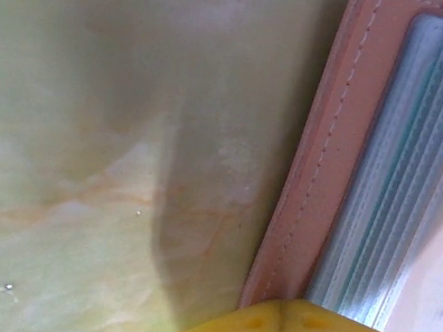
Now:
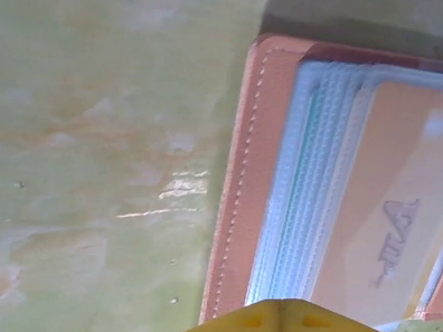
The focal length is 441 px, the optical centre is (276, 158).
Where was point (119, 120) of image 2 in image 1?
[158, 172]
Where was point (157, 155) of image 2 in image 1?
[206, 215]
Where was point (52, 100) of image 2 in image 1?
[58, 152]
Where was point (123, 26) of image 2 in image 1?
[174, 28]
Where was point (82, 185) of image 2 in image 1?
[101, 271]
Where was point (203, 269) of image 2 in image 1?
out of view
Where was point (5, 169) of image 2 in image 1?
out of view
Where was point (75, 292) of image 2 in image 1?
out of view
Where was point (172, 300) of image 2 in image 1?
out of view
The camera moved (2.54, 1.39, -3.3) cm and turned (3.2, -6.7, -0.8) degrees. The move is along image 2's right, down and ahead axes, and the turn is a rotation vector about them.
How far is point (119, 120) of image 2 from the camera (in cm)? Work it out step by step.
In image 1: (158, 172)
Lens distortion: small
Corrected for the turn = (158, 172) rotated by (-3.2, 6.7, 0.8) degrees = (211, 195)
Shift in x = 211 - 119 = 92 px
Pixels from centre = 211 - 276 = -65 px
Depth = (focal length * move right - pixels from centre * move ahead) / shift = (441 * 2.54 - (-65) * (-3.3)) / 92 = (1120.14 - 214.5) / 92 = 905.64 / 92 = 9.8 cm
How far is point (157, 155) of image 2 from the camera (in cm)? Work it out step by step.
In image 1: (206, 215)
Lens distortion: small
Corrected for the turn = (206, 215) rotated by (-3.2, 6.7, 0.8) degrees = (257, 239)
Shift in x = 257 - 157 = 100 px
Pixels from centre = 257 - 276 = -19 px
Depth = (focal length * move right - pixels from centre * move ahead) / shift = (441 * 2.54 - (-19) * (-3.3)) / 100 = (1120.14 - 62.7) / 100 = 1057.44 / 100 = 10.6 cm
